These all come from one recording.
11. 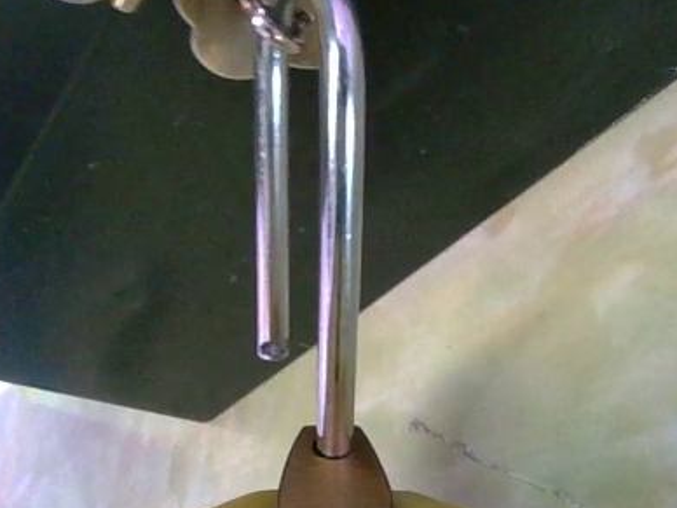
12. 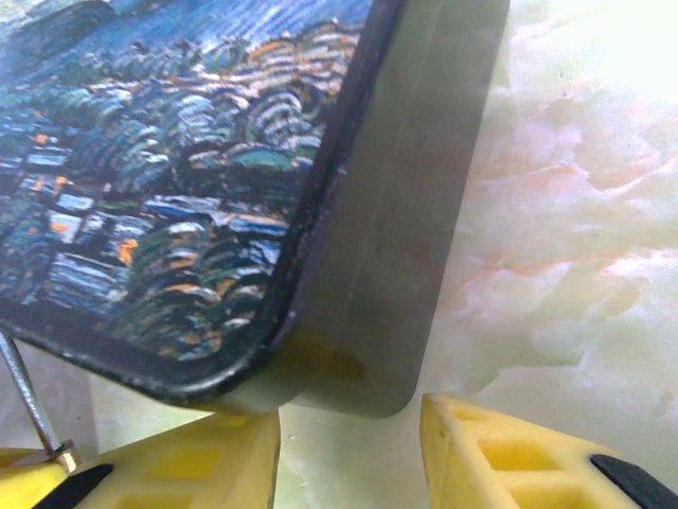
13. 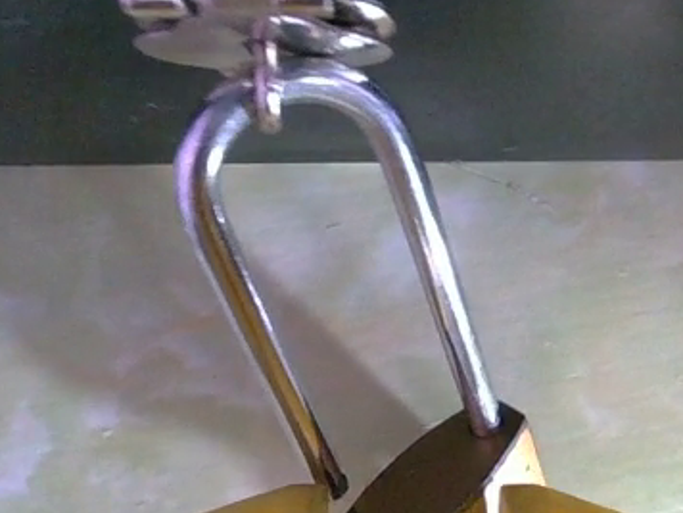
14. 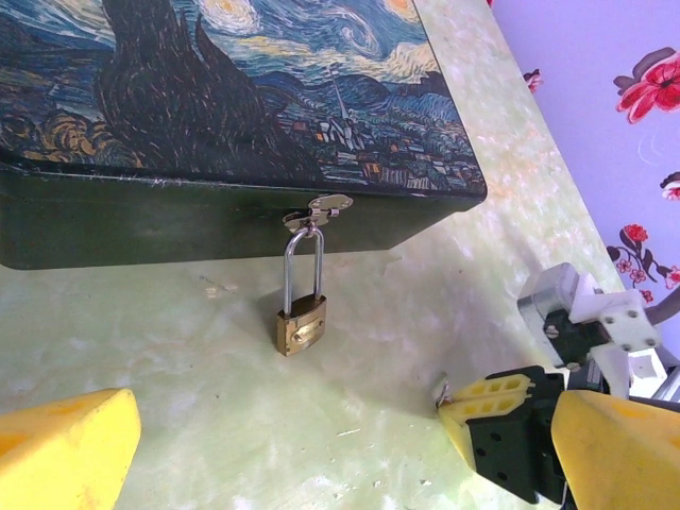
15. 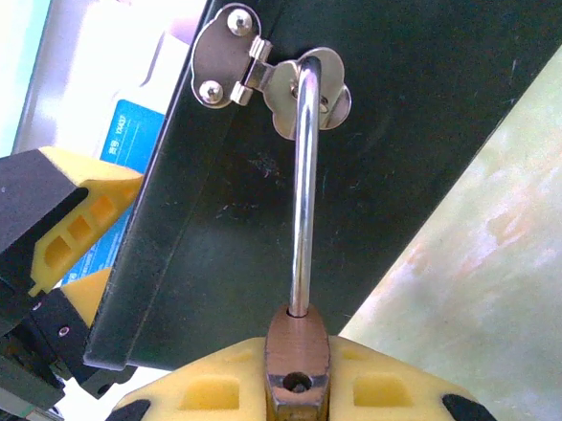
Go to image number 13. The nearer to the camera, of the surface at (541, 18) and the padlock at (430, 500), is the surface at (541, 18).
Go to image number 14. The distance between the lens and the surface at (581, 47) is 63 centimetres.
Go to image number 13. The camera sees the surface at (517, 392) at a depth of 12 centimetres.
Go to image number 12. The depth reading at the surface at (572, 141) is 13 centimetres.
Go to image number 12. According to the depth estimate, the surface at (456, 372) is 12 centimetres from the camera.
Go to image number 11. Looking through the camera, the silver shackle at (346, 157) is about 7 centimetres away.
